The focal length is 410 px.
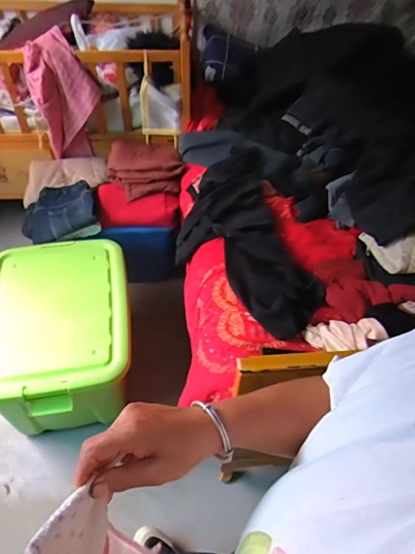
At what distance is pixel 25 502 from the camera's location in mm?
1279

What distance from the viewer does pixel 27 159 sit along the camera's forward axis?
180.1 cm

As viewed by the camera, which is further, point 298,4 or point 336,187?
point 298,4

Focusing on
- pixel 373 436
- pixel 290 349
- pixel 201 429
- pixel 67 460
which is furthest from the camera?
pixel 67 460

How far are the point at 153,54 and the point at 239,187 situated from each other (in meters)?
0.615

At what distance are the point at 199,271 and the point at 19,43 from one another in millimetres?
1380

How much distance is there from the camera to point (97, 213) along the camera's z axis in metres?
1.638

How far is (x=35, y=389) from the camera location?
1122 millimetres

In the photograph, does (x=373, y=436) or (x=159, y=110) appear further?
(x=159, y=110)

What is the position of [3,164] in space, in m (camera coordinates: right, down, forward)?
(-0.893, -0.494, 1.812)

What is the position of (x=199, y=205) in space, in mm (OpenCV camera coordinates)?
(-27, -248, 1428)

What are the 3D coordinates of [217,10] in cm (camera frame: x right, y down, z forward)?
(4.8, -132.8, 205.9)

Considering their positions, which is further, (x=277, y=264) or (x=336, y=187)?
(x=336, y=187)

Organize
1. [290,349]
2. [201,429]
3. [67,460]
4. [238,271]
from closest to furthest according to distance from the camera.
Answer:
[201,429], [290,349], [238,271], [67,460]

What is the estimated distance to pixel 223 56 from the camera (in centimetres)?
197.3

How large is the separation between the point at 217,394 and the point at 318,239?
0.642 metres

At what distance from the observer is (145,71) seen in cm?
160.8

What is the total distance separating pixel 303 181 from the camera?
1498 millimetres

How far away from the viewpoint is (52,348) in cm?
124.2

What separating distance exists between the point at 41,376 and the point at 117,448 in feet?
2.887

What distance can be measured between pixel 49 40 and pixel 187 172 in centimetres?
70.0

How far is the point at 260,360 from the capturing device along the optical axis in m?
0.823

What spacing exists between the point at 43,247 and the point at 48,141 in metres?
0.527
